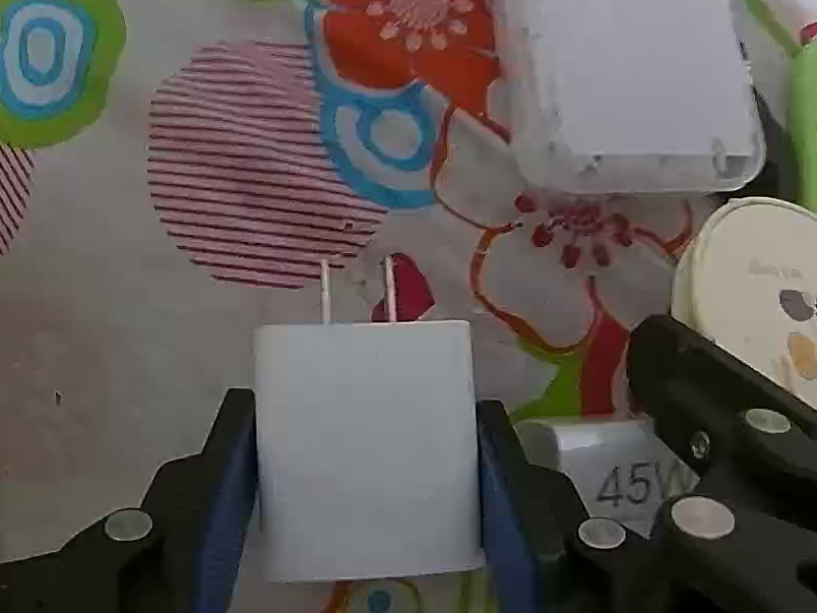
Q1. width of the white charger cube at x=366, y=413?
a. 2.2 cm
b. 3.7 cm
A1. b. 3.7 cm

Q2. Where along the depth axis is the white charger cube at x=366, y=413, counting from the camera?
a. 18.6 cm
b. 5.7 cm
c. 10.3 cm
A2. c. 10.3 cm

